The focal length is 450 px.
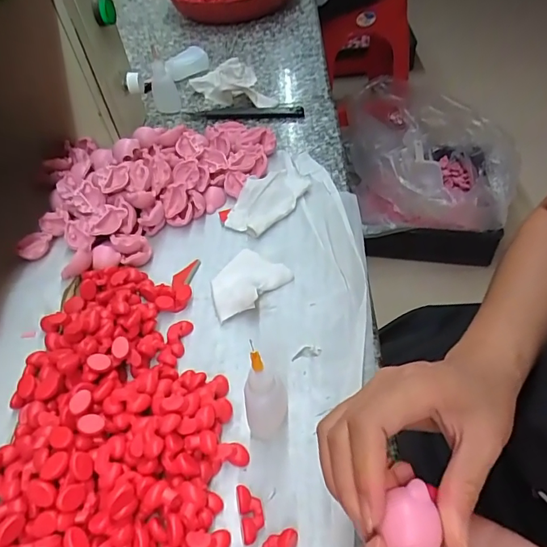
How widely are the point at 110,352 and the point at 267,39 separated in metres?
0.625

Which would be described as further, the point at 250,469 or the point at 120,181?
the point at 120,181

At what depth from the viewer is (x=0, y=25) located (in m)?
0.437

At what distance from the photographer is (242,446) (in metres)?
0.306

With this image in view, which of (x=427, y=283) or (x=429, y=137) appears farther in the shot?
(x=429, y=137)

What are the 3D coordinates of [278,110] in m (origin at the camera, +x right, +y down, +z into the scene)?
(0.007, -0.210, 0.579)

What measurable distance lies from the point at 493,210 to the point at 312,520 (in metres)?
1.217

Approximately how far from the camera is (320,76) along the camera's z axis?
0.649m

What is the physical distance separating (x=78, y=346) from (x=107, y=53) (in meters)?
0.339

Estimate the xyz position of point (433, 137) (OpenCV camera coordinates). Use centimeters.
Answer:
(56.1, -47.6, 158.8)

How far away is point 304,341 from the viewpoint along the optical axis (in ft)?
1.156

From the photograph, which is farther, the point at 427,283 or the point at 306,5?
the point at 427,283

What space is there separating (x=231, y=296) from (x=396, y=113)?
4.639 feet

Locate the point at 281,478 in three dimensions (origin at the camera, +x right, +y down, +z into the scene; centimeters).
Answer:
(0.5, 13.0, 29.2)

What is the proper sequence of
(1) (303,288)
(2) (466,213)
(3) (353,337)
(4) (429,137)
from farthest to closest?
(4) (429,137) > (2) (466,213) > (1) (303,288) > (3) (353,337)

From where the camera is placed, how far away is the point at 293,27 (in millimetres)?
776

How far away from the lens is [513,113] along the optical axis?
1497mm

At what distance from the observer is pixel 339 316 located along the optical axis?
0.366 m

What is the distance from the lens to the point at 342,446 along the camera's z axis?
21.2 cm

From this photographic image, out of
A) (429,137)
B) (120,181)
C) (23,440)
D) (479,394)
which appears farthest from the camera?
(429,137)

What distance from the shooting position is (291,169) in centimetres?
49.6

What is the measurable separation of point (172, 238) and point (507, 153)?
1245 millimetres

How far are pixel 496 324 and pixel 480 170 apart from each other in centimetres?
127.8
